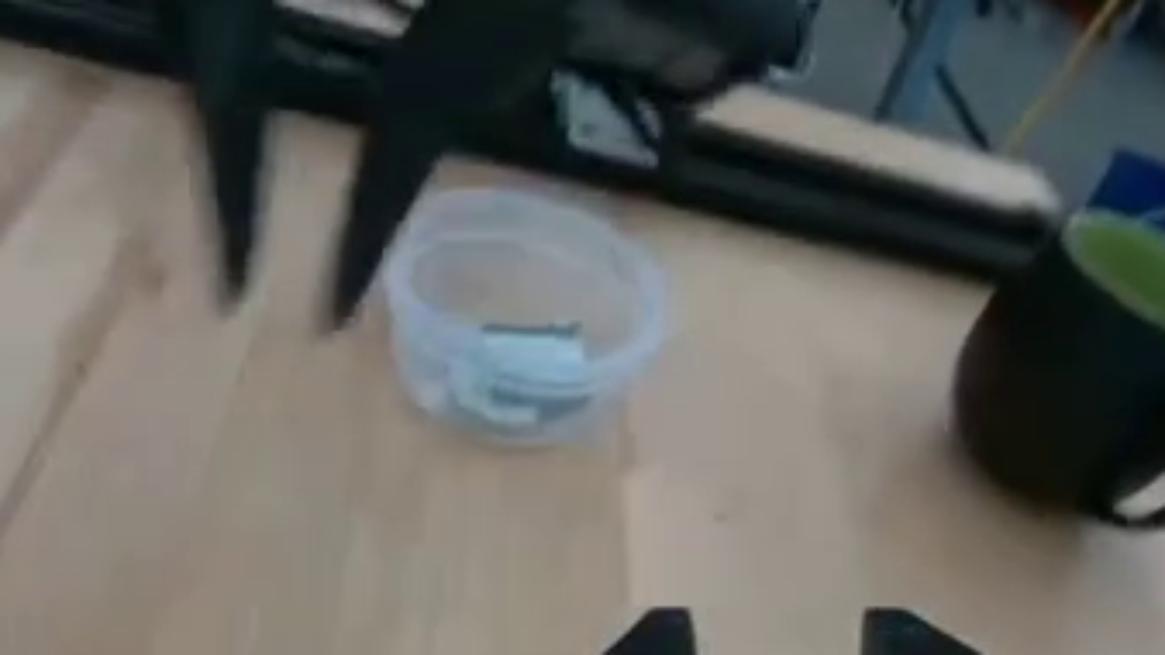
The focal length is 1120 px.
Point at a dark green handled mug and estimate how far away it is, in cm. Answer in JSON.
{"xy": [1115, 329], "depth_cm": 42.6}
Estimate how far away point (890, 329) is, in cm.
56.2
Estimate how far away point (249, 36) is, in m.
0.203
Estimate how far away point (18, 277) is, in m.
0.392
